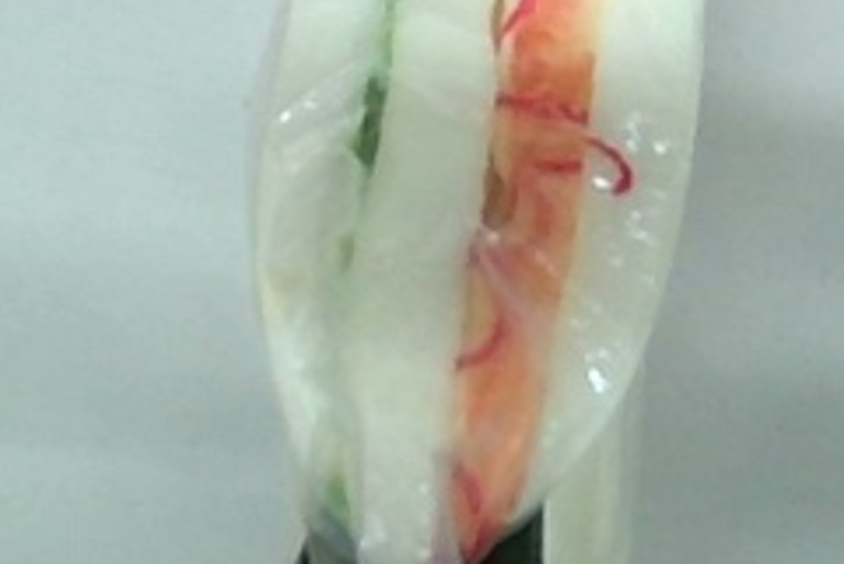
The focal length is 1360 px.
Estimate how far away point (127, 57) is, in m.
0.286
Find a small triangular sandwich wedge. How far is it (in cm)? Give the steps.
Location: (485, 82)
Edge pixels: (270, 89), (691, 134)
Span in pixels = sqrt((691 - 270)^2 + (134 - 89)^2) = 423 px
True span ≈ 4.5 cm
Depth = focal length * true span / span in pixels = 1360 * 4.5 / 423 = 14.5 cm
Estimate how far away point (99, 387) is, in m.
0.299
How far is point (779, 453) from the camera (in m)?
0.297
